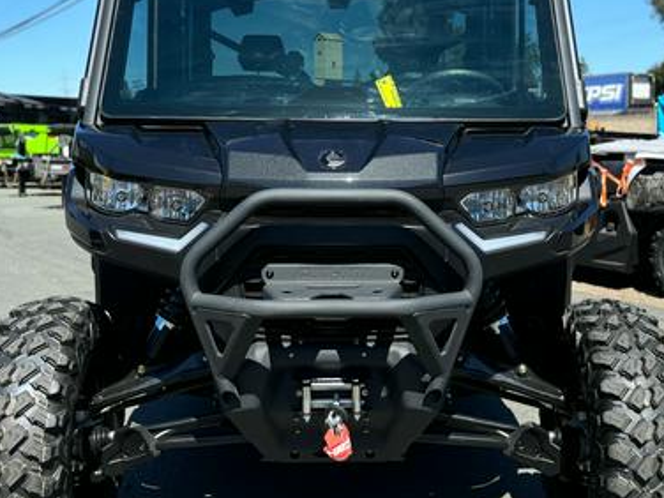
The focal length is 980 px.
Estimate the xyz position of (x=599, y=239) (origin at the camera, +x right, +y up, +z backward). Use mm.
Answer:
(3029, 110, -10953)

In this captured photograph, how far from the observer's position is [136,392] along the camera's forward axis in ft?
11.3

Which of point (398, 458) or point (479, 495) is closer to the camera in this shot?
point (398, 458)

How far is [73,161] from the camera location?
140 inches

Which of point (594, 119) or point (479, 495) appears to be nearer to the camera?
point (479, 495)

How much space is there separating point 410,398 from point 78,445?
1.18 metres

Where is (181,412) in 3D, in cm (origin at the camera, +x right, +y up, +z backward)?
(-88, -95, -573)

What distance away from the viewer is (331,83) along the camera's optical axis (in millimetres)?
3684

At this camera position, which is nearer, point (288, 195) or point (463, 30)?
point (288, 195)

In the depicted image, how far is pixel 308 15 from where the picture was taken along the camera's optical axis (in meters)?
3.80

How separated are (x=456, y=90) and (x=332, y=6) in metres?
0.60

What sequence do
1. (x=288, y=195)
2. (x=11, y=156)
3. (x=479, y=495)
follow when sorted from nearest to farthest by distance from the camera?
(x=288, y=195), (x=479, y=495), (x=11, y=156)

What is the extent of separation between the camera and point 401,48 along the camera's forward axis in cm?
373

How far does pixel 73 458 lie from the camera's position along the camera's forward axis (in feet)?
10.9

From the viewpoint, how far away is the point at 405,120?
3.44 m

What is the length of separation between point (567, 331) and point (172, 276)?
57.3 inches

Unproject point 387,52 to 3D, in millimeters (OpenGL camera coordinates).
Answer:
(214, 758, -3740)

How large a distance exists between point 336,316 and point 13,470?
1147 millimetres

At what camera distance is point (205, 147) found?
324cm

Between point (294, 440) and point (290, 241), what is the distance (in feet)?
2.17

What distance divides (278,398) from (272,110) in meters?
1.06

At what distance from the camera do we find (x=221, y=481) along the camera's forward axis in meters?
4.66

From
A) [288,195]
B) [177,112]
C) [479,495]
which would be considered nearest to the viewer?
[288,195]
